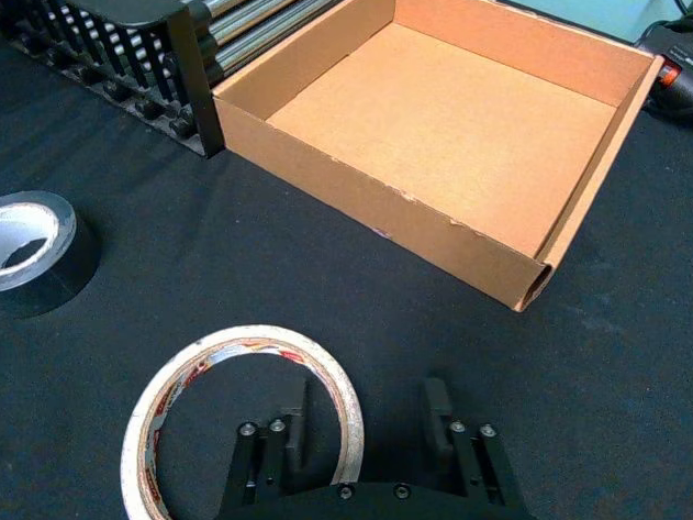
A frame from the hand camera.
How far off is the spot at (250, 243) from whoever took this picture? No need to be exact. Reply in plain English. Its depth is about 9in.
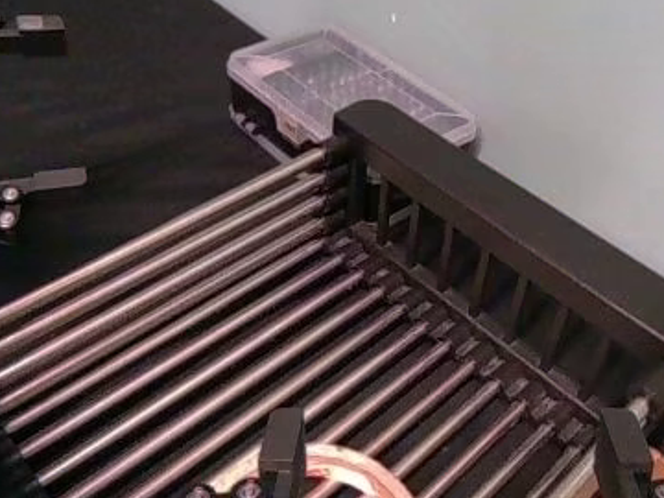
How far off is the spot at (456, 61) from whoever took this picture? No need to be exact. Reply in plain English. Its depth is about 18in.
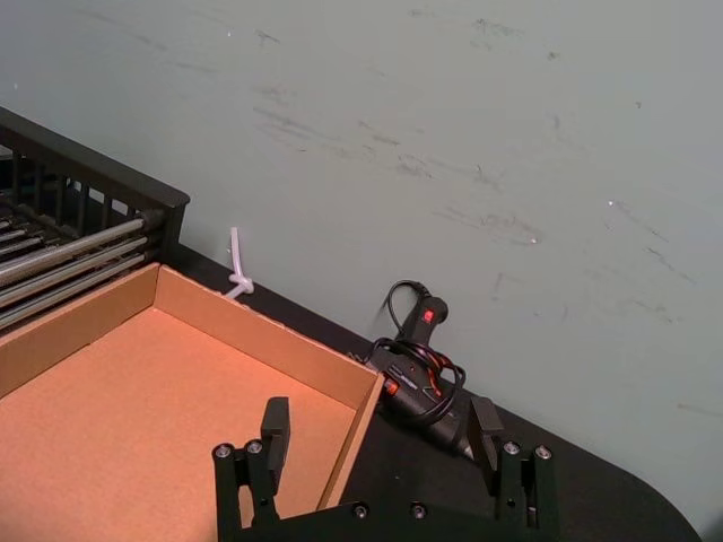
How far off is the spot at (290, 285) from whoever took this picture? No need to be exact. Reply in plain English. Its depth is about 18in.
